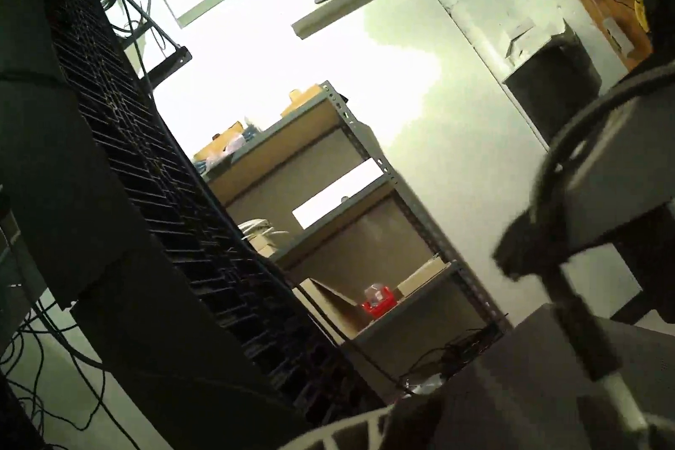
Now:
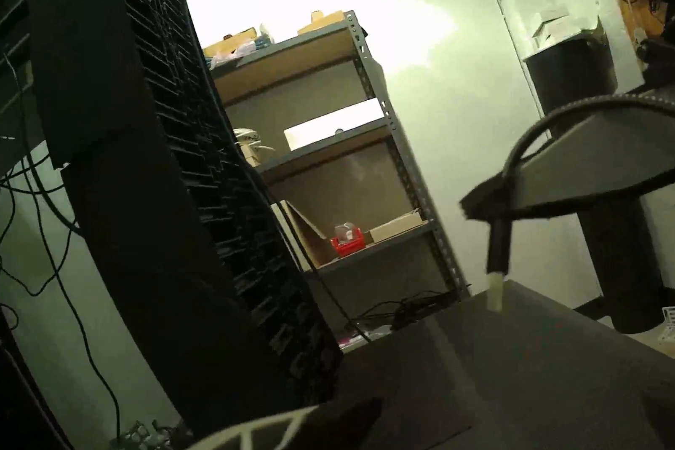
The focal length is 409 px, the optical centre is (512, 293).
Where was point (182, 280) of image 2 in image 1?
[216, 391]
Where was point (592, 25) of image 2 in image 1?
[560, 29]
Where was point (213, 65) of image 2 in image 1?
[208, 168]
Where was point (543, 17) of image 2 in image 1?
[511, 35]
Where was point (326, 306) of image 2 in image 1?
[369, 373]
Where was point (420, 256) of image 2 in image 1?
[452, 297]
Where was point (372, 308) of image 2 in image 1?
[418, 361]
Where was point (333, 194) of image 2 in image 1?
[354, 259]
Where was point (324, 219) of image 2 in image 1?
[351, 286]
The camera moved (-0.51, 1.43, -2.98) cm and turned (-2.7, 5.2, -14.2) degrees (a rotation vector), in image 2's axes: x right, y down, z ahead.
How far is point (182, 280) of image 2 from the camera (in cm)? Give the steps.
Match in image 1: (216, 391)
Lens distortion: too large to triangulate
Estimated depth ~ 40.1 cm
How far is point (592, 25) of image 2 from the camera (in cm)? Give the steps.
Match in image 1: (560, 29)
Lens distortion: too large to triangulate
Estimated depth ~ 146.9 cm
